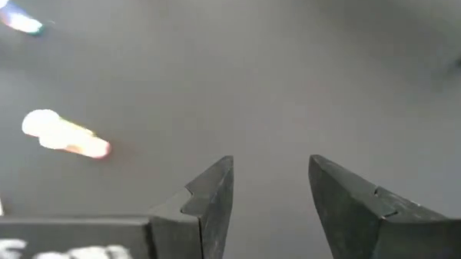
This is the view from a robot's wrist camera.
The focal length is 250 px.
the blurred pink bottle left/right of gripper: left
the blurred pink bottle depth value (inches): 9.6
